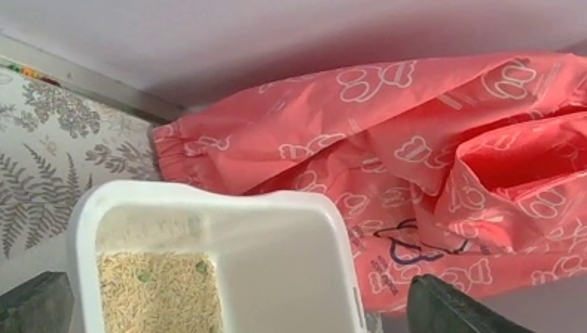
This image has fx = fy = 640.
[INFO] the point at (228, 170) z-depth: 600 mm.
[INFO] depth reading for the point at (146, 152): 626 mm.
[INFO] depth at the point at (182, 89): 667 mm.
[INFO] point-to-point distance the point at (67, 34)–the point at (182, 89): 146 mm.
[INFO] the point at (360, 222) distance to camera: 728 mm.
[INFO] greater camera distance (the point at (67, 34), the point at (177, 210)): The point at (67, 34).
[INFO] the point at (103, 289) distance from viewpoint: 514 mm.
